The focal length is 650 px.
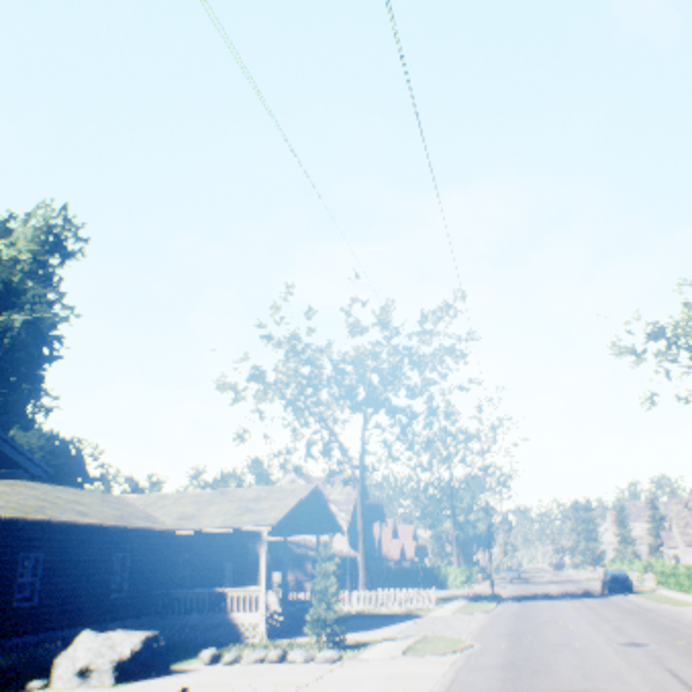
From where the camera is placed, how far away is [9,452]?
34.5 ft

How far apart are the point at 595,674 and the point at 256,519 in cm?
1615

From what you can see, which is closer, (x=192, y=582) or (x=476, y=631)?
(x=476, y=631)

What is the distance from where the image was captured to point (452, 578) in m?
66.5

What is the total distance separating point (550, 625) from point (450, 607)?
517 inches

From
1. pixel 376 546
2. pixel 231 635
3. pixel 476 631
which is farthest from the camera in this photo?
pixel 376 546

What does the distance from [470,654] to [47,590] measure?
13.9 m

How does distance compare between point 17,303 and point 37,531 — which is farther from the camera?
point 17,303

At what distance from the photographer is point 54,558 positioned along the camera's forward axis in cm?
2281

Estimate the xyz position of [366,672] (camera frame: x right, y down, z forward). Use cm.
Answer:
(63, 871, 1721)

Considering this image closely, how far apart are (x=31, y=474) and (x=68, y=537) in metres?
14.1

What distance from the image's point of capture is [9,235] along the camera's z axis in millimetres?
46204

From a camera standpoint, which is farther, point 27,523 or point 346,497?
point 346,497

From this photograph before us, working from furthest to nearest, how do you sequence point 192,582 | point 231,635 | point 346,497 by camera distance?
point 346,497, point 192,582, point 231,635

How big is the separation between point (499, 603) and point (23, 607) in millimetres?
30245

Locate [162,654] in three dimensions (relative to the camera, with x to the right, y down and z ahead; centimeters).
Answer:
(-513, 886, 1908)

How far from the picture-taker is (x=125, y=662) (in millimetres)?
18147

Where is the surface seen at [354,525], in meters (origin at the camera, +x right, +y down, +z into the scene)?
(1.10, 17.10, 61.46)

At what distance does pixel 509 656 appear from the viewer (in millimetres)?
18847

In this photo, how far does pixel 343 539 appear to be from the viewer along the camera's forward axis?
2302 inches

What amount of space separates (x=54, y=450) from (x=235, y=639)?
48.8m

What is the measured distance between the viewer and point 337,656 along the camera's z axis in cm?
1953

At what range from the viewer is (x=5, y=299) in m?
43.5
